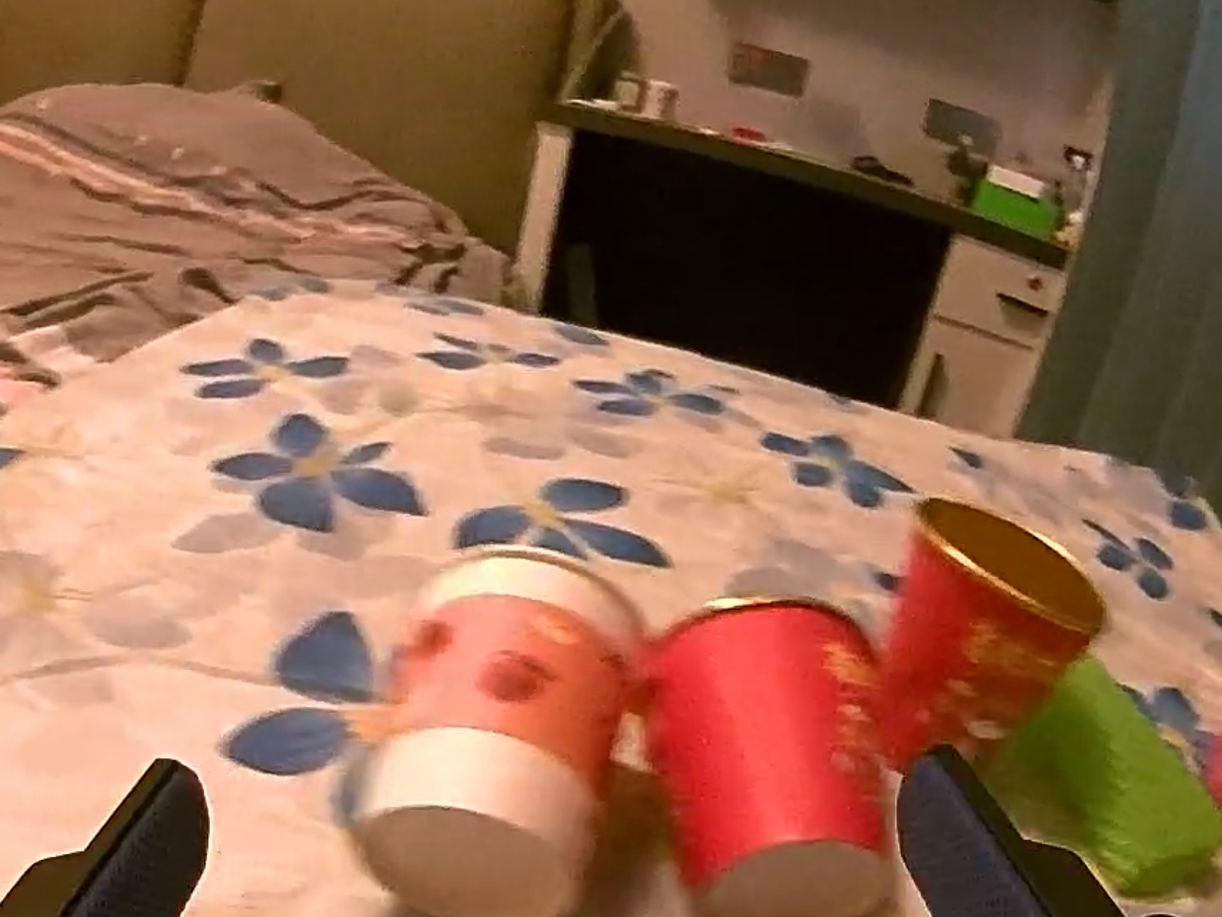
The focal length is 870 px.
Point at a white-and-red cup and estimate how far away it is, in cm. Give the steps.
Position in the image: (511, 672)
Edge pixels: (391, 711), (609, 763)
Size in the image = sqrt((609 - 391)^2 + (763 - 711)^2) = 224 px
Actual size: about 5.4 cm
Depth = focal length * actual size / size in the image = 870 * 5.4 / 224 = 21.0 cm
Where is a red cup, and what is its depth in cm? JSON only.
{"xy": [995, 606], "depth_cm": 24.7}
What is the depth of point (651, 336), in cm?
174.5
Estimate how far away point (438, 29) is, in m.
1.572
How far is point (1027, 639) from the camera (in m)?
0.244
